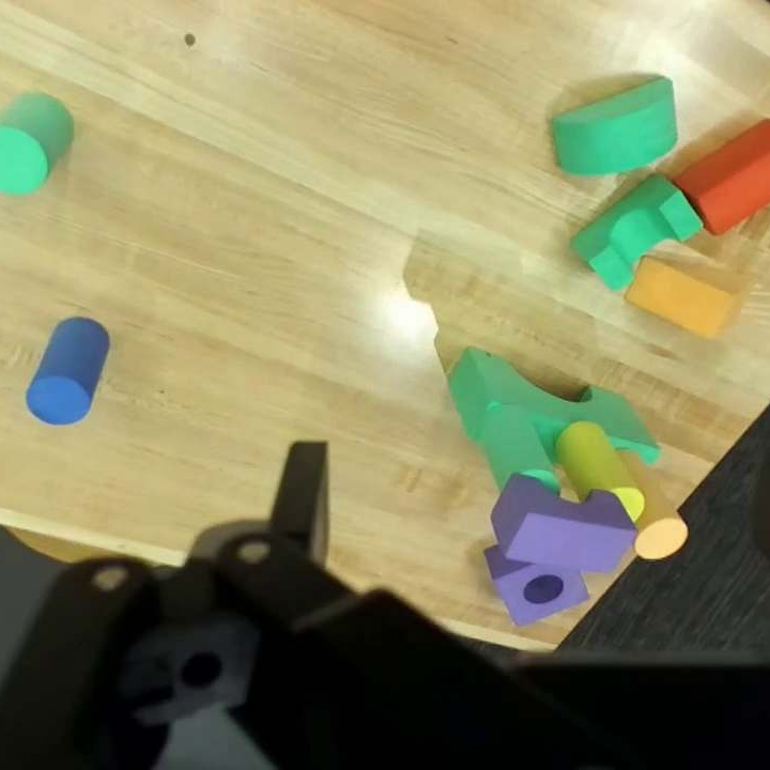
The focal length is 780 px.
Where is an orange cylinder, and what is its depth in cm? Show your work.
Position in the image: (661, 530)
Opposite edges: (649, 468), (664, 557)
Apparent size = sqrt((664 - 649)**2 + (557 - 468)**2) = 90 px
True size ~ 6.4 cm
Distance = focal length * true size / apparent size = 780 * 6.4 / 90 = 55.5 cm
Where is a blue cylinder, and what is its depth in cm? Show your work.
Position in the image: (72, 365)
Opposite edges: (41, 359), (97, 384)
Apparent size = sqrt((97 - 41)**2 + (384 - 359)**2) = 61 px
True size ~ 3.7 cm
Distance = focal length * true size / apparent size = 780 * 3.7 / 61 = 47.3 cm
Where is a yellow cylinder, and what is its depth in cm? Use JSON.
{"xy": [599, 466], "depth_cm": 52.8}
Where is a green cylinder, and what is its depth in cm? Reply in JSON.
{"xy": [25, 144], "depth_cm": 40.8}
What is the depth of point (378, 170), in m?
0.521
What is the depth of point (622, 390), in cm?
65.6
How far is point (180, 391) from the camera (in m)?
0.588
